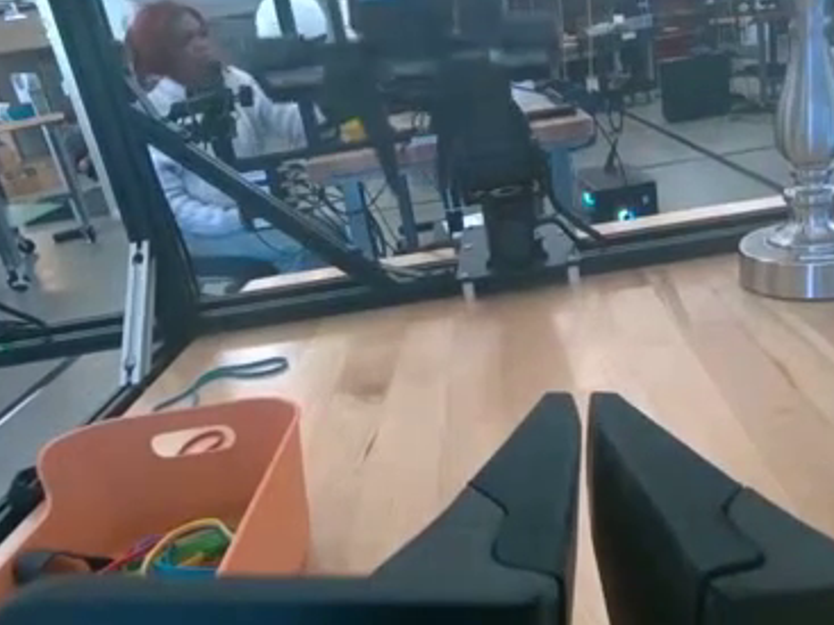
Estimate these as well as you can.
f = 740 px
How far away is the orange bin seen at (142,473) from the hand's fingertips in inches?
14.7 in
